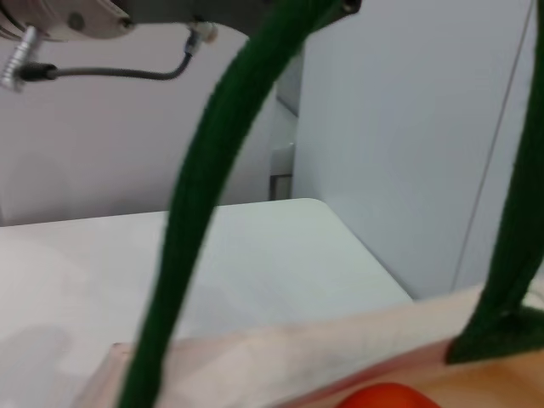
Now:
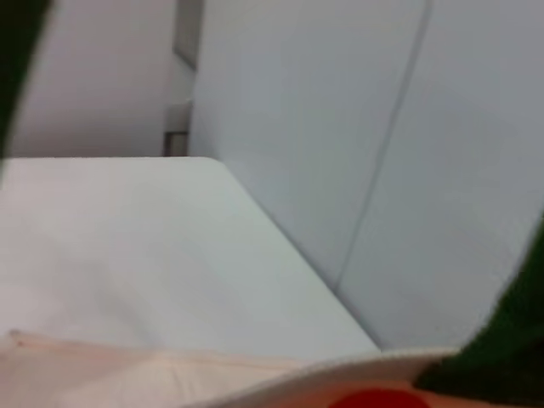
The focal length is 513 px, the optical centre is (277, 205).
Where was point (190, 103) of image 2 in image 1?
[293, 147]
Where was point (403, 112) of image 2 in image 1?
[498, 152]
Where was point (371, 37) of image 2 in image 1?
[462, 82]
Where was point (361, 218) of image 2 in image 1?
[464, 256]
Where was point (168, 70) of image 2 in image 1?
[272, 120]
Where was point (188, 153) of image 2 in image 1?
[292, 193]
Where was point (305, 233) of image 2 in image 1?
[409, 270]
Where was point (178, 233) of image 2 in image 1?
[287, 273]
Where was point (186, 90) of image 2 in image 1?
[288, 135]
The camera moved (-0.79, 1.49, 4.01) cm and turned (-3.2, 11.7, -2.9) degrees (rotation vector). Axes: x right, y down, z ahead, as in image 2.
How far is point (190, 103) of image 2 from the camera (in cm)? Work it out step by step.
In image 1: (293, 147)
Lens distortion: small
Without the rotation = (293, 147) rotated by (3.2, -11.7, 2.9) degrees = (191, 115)
Parallax in y = 115 - 103 = 12 px
Pixels from centre = 115 - 205 = -90 px
Depth = (focal length × move down - pixels from centre × move ahead) / parallax = (513 × 1.49 - (-90) × 4.01) / 12 = (764.37 - (-360.9)) / 12 = 1125.27 / 12 = 93.8 cm
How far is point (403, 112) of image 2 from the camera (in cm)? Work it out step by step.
In image 1: (498, 152)
Lens distortion: small
Without the rotation = (498, 152) rotated by (3.2, -11.7, 2.9) degrees = (386, 135)
Parallax in y = 135 - 112 = 23 px
Pixels from centre = 135 - 205 = -70 px
Depth = (focal length × move down - pixels from centre × move ahead) / parallax = (513 × 1.49 - (-70) × 4.01) / 23 = (764.37 - (-280.7)) / 23 = 1045.07 / 23 = 45.4 cm
